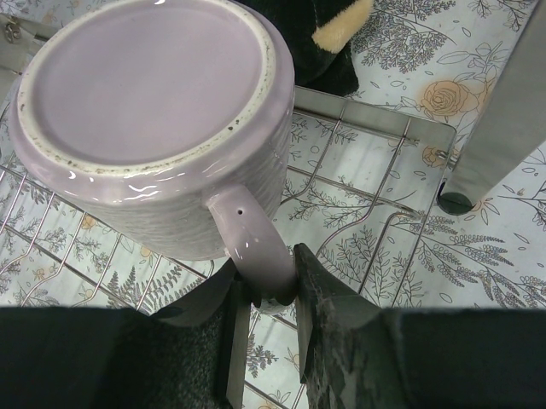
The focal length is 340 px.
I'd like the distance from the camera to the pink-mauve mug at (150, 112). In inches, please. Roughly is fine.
around 4 inches
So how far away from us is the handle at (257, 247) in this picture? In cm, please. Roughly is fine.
around 10 centimetres
